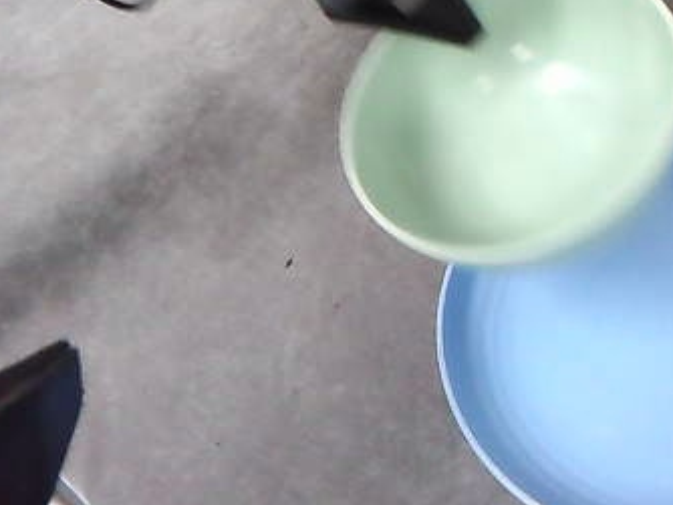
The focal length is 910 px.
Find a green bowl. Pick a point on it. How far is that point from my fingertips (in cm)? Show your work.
Where the fingertips would meet: at (420, 367), depth: about 12.3 cm
Green bowl: at (498, 151), depth: about 39.6 cm
Ahead = object depth - fingertip depth = 39.6 - 12.3 = 27.3 cm
Right of the fingertips: about 3.6 cm
Down from the fingertips: about -2.9 cm
Straight-line distance = sqrt(ahead^2 + right^2 + down^2) = sqrt(27.3^2 + 3.6^2 + (-2.9)^2) = 27.7 cm
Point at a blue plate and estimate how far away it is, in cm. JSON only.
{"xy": [595, 363], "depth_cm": 39.4}
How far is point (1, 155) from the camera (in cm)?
62.3
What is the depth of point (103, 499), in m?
0.443
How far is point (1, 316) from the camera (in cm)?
53.7
